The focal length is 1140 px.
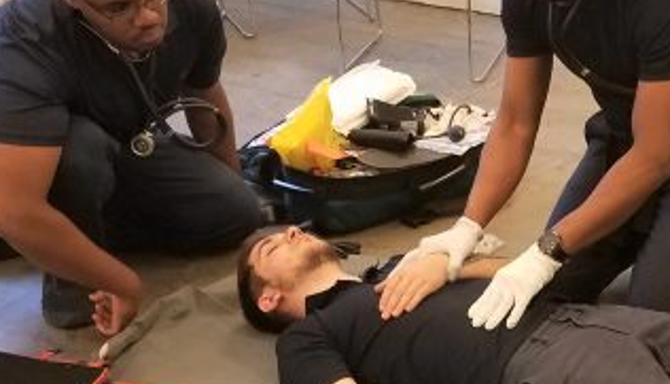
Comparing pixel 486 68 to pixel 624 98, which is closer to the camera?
pixel 624 98

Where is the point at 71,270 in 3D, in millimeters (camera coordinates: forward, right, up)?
(2434, -537, -165)

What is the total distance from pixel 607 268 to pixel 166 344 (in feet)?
3.13

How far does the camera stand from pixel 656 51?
208 centimetres

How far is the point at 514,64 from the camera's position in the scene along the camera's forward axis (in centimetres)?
235

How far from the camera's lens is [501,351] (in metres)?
1.93

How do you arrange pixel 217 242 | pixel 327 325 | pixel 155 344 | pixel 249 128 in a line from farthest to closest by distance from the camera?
pixel 249 128 → pixel 217 242 → pixel 155 344 → pixel 327 325

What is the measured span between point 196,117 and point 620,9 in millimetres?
1134

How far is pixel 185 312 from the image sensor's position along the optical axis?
2551mm

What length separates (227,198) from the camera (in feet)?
9.36

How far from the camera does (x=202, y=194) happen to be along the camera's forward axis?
2.83 meters

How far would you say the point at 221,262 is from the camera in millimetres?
2932

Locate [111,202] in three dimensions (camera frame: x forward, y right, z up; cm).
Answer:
(288, -54, -3)

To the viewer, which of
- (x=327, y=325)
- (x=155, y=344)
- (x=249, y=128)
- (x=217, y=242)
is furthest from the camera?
(x=249, y=128)

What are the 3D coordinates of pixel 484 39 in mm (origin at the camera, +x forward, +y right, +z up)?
(4374, 573, 585)

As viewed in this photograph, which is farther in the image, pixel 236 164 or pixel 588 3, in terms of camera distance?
pixel 236 164

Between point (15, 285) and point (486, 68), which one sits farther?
point (486, 68)

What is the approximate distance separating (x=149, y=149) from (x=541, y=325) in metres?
1.14

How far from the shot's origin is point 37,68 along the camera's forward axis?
236 cm

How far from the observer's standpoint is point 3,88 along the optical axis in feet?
7.67

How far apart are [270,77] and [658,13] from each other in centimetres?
225

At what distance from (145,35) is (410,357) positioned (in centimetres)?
81

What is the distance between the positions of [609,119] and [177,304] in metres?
1.03
